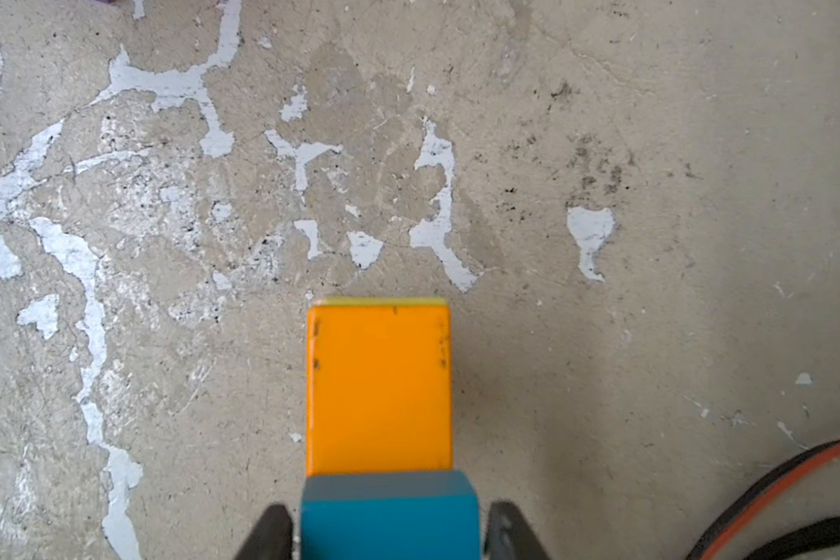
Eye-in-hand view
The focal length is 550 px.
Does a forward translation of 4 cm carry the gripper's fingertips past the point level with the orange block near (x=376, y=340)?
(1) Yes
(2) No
1
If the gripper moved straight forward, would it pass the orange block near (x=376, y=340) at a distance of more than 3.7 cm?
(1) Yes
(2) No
2
